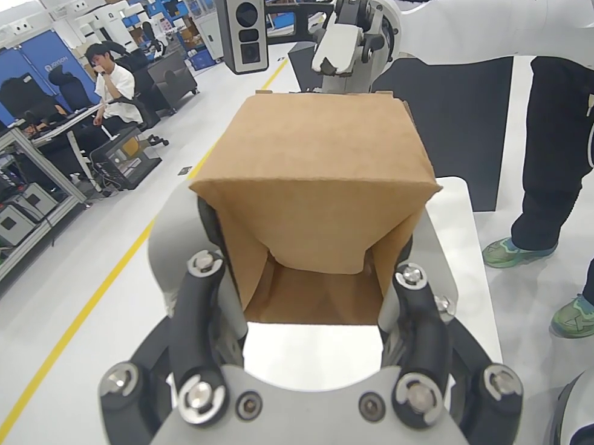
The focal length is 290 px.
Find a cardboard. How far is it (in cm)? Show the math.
Pixel: (319, 187)
Endpoints: (213, 206), (422, 210)
Apparent size = √((422 − 213)² + (210 − 206)²) = 209 px
Real size ≈ 7.5 cm
Depth = focal length × real size / apparent size = 290 × 7.5 / 209 = 10.4 cm
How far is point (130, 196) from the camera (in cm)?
259.3
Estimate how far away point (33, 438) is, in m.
1.200
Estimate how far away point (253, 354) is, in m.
0.503
